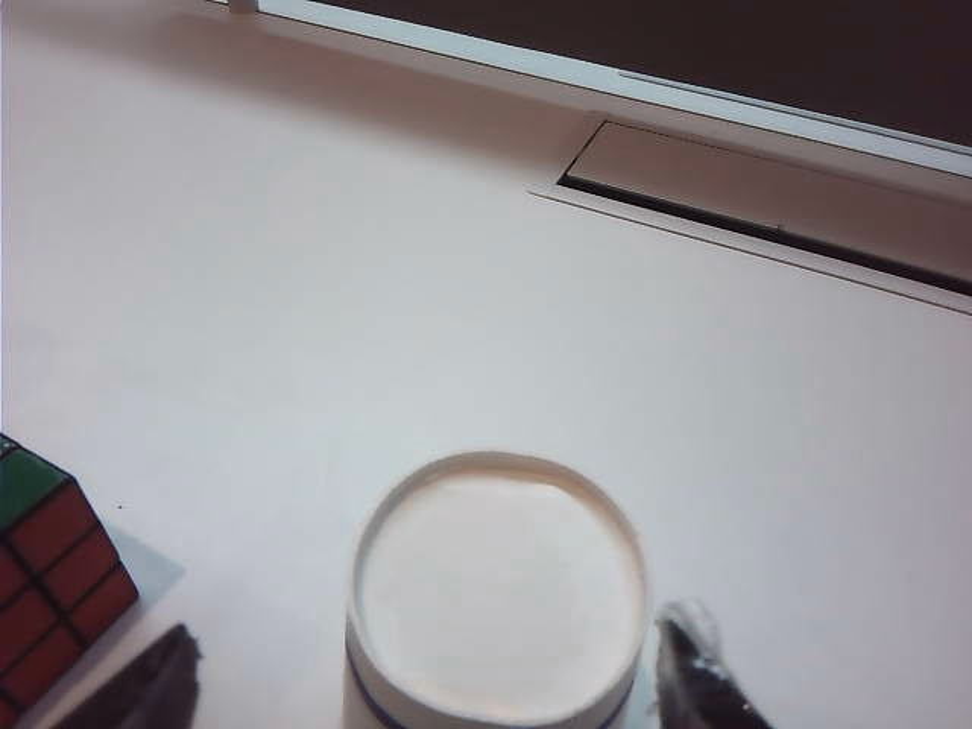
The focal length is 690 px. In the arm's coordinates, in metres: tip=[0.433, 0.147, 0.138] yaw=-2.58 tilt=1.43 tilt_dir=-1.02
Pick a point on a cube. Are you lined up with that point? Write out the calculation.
Cube: pixel (53, 570)
Going straight down, the gripper lands at: (428, 686)
Offset right in the image ≈ -0.094 m
Offset up in the image ≈ 0.044 m
Image right, in the arm's axes = (cos(yaw), sin(yaw)) = (cos(-2.58), sin(-2.58)) = (-0.846, -0.533)
Image up, in the arm's axes = (-sin(yaw), cos(yaw)) = (0.533, -0.846)
Move = offset right · image right + offset up · image up = -0.094 · (-0.846, -0.533) + 0.044 · (0.533, -0.846) = (0.103, 0.013) m
Target = tip + move = (0.433, 0.147) + (0.103, 0.013) = (0.536, 0.160) m
Distance to move = √(0.103² + 0.013²) = 0.104 m
Lined up (within 0.02 m)? 0.104 ≥ 0.02, so no
